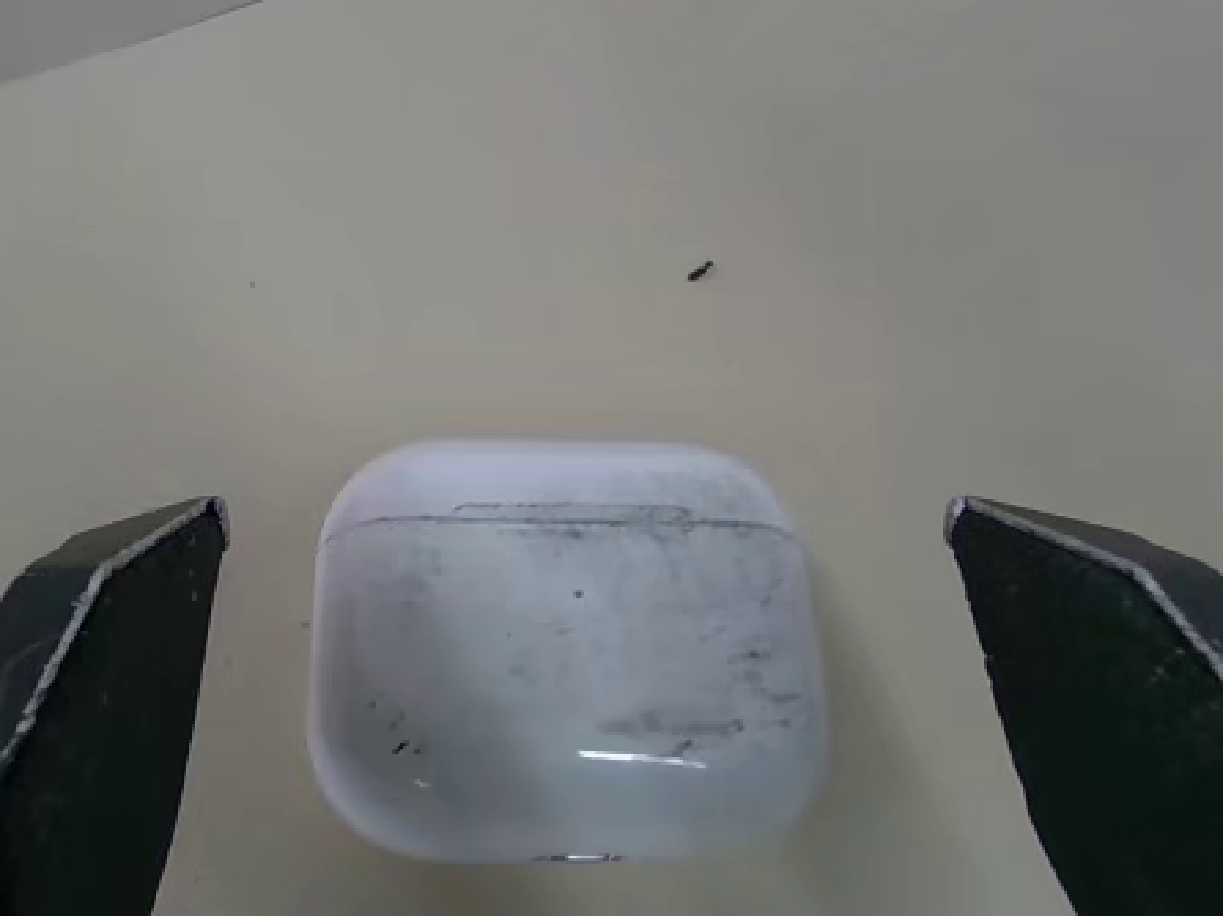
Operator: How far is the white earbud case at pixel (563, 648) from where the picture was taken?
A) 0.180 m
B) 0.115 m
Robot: B) 0.115 m
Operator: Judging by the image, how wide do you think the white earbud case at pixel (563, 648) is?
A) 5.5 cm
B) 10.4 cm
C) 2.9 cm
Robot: A) 5.5 cm
